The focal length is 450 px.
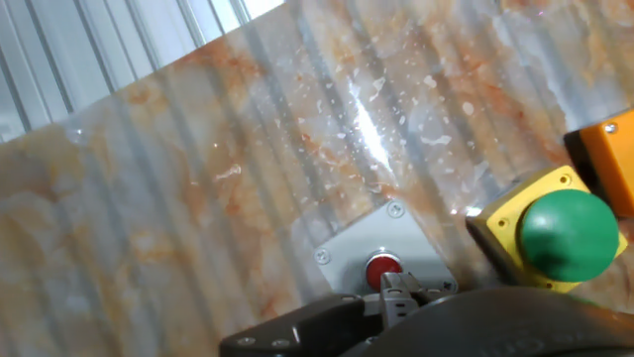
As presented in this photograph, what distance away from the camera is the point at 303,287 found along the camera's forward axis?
0.392 meters

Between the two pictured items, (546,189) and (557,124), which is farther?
(557,124)

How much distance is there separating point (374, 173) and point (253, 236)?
121mm

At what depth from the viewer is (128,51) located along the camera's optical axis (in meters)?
0.416

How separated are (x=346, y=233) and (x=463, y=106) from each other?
16.3 cm

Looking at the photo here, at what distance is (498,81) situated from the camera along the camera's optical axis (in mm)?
381

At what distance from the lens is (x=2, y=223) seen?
1.375 ft

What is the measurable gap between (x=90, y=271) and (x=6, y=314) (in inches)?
3.66

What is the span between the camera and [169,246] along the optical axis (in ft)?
1.324

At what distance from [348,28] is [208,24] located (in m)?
0.127

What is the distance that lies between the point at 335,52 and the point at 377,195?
0.132 metres

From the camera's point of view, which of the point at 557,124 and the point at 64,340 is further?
the point at 64,340

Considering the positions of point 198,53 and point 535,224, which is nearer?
point 535,224

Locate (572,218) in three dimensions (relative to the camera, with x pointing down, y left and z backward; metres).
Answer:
(0.024, -0.159, -0.287)

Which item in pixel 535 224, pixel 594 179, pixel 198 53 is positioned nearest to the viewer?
pixel 535 224

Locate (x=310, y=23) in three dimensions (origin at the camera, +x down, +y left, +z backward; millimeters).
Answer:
(-139, 11, -398)

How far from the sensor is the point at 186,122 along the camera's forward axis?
406mm

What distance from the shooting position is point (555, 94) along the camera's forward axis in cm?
37.6

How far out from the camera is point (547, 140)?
1.233ft

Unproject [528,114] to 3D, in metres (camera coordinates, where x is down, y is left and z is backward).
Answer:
(-0.055, -0.172, -0.378)

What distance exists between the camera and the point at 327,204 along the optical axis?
0.392 metres

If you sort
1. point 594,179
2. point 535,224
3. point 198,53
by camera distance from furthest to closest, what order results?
1. point 198,53
2. point 594,179
3. point 535,224

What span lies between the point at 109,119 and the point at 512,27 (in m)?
0.366
